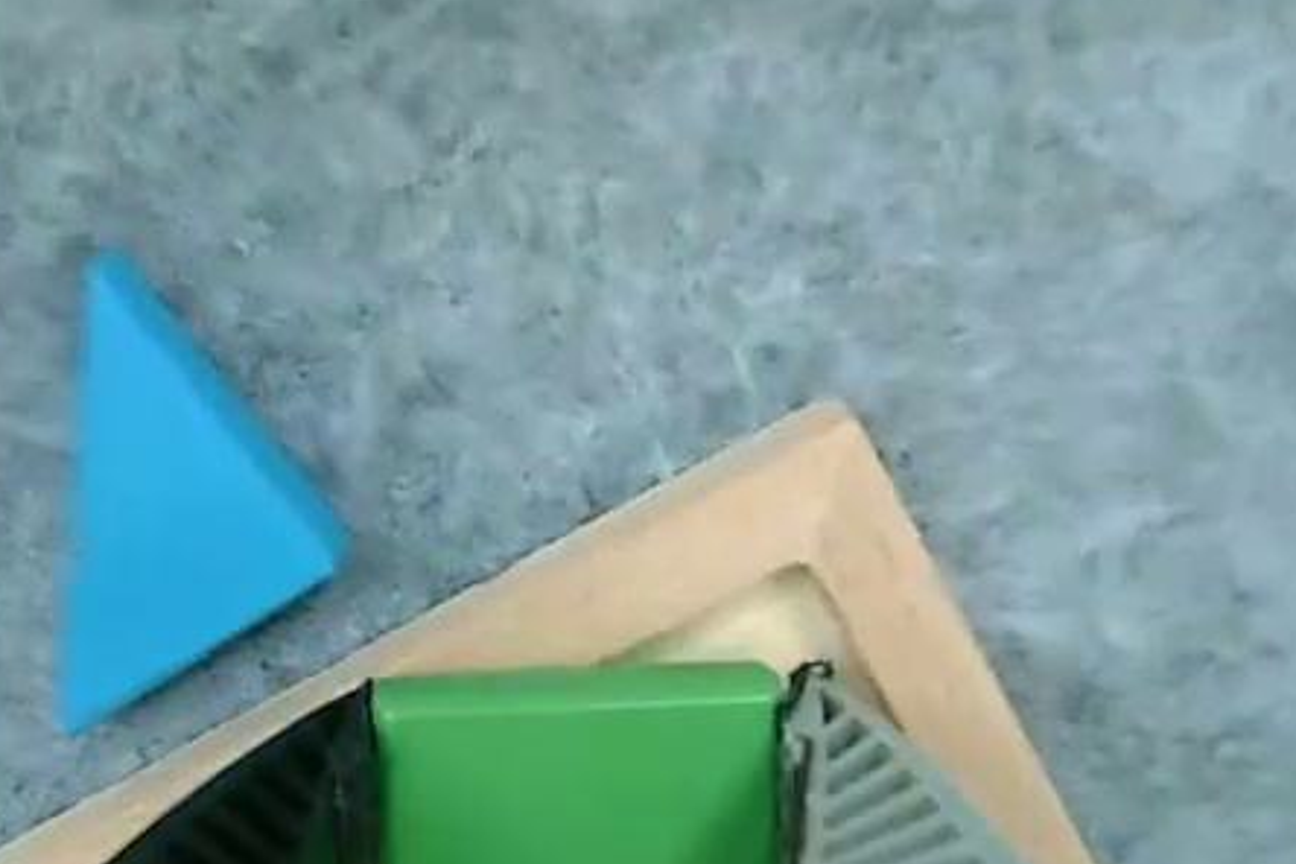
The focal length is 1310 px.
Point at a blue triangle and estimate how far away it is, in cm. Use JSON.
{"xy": [167, 494], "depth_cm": 11.8}
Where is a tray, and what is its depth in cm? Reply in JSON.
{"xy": [912, 570], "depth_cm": 11.8}
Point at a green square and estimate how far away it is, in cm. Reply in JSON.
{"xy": [567, 859], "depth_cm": 12.0}
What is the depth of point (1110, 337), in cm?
11.8
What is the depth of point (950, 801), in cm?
10.4
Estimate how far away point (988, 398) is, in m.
0.121
